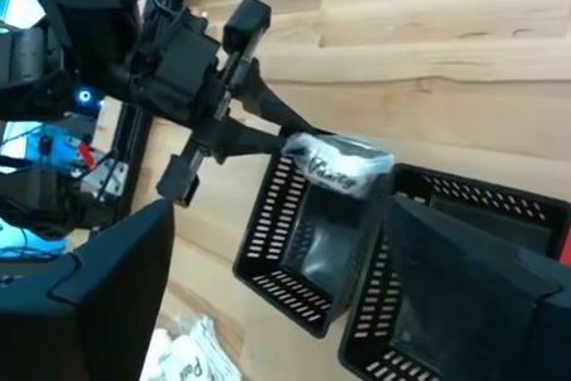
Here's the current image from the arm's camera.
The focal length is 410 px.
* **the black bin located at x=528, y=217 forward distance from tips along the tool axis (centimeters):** 15.0
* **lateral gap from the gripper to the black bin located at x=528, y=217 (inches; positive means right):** 7.1
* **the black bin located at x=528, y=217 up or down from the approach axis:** down
